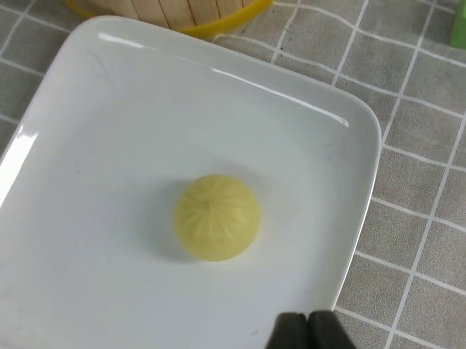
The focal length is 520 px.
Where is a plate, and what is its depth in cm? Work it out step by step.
Location: (77, 288)
Edges: (6, 149), (336, 296)
Size in the image = sqrt((336 - 6)**2 + (296 - 149)**2) = 361 px
Actual size ~ 24.7 cm
Distance from the camera = focal length * actual size / size in the image = 520 * 24.7 / 361 = 35.6 cm
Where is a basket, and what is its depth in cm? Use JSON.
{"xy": [199, 18], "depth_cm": 38.1}
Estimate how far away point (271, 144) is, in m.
0.37
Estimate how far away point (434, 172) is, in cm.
36.9
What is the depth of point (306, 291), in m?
0.34
